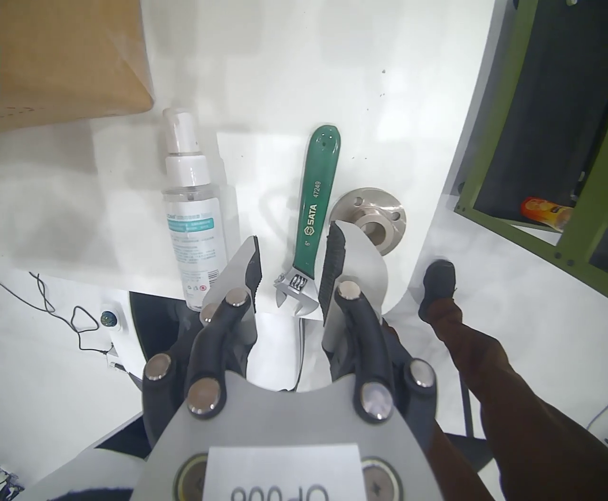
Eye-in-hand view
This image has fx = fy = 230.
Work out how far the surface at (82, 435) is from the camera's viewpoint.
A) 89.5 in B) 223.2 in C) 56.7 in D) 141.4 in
C
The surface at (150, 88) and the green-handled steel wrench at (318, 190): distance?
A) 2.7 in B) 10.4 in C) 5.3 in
C
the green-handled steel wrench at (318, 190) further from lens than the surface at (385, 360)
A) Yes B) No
A
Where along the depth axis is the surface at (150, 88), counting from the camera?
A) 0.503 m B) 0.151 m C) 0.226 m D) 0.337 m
B
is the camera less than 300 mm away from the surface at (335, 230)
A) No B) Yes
B
